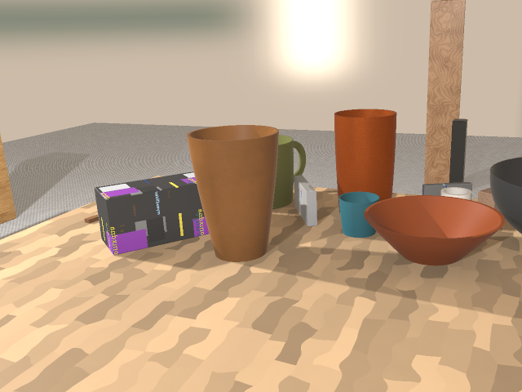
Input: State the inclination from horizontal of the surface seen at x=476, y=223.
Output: 48°
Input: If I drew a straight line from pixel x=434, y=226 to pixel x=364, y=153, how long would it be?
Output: 117 millimeters
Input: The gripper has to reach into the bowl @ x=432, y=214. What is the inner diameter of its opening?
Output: 129 millimeters
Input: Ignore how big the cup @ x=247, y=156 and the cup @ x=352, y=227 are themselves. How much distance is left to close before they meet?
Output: 80 millimeters
